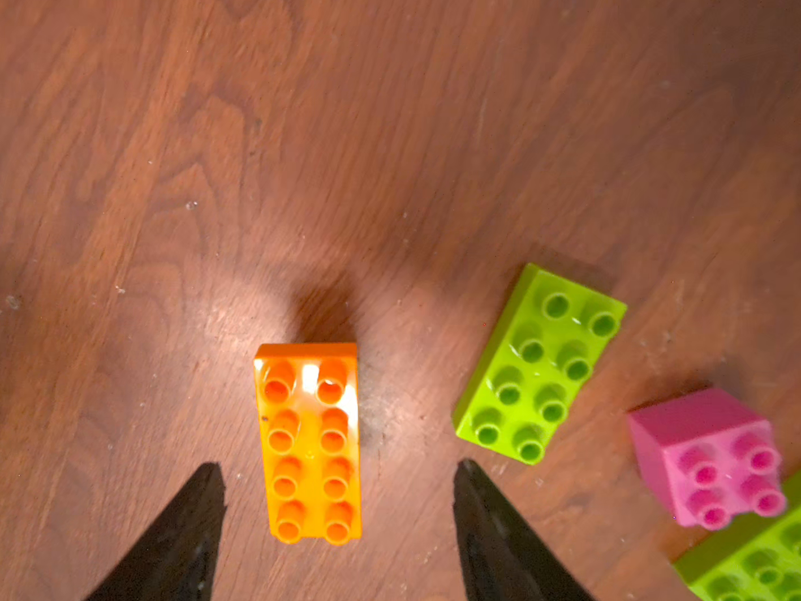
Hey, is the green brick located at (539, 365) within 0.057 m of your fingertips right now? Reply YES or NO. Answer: NO.
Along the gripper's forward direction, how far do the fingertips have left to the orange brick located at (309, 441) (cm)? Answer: About 2.2 cm, forward only.
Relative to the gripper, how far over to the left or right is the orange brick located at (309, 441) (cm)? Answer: Best guess: 1.2 cm left.
